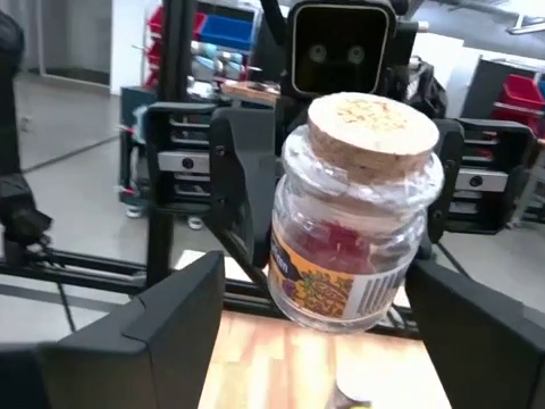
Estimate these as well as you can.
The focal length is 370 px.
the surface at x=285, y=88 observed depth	18.7 cm
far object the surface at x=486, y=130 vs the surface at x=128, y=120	the surface at x=128, y=120
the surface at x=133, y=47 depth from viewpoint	512.8 cm
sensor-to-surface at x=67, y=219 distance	242.0 cm
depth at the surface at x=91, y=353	4.5 cm
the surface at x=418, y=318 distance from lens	9.8 cm
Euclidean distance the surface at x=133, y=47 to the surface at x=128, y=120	330.1 cm
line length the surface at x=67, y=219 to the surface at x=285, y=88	260.5 cm
